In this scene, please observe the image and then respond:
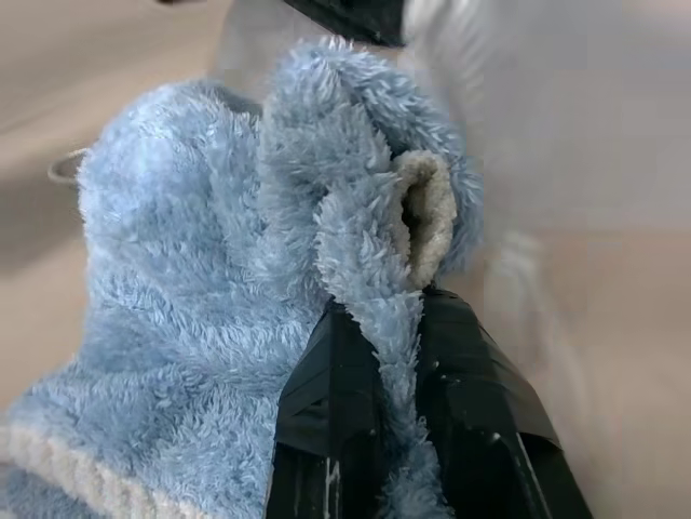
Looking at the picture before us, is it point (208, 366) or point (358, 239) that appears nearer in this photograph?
point (358, 239)

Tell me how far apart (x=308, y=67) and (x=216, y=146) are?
28 mm

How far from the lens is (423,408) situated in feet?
0.206

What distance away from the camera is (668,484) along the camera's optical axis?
100mm

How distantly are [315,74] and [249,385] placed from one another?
0.066m

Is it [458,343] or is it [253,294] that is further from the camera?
[253,294]

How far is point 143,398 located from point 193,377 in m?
0.011

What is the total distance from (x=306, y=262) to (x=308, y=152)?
21 mm

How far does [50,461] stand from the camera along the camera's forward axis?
0.274 ft

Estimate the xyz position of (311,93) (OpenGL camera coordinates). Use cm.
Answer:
(-0.5, 2.6, -6.6)

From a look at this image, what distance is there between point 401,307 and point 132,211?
62 mm

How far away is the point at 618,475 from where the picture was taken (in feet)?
0.338

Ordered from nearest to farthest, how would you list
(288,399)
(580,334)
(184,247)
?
1. (288,399)
2. (184,247)
3. (580,334)

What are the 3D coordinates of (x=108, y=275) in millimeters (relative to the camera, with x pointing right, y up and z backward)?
(-53, -3, -98)

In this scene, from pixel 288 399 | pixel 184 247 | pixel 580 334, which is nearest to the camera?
pixel 288 399

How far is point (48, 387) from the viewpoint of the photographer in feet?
0.301

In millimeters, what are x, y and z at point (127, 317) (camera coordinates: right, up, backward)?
(-49, -13, -98)

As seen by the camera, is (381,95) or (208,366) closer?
(381,95)

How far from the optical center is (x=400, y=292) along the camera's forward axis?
2.60 inches

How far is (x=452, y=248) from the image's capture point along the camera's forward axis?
0.251 feet

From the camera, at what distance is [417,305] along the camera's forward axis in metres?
0.067

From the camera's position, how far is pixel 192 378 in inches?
3.80

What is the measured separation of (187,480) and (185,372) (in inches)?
0.91
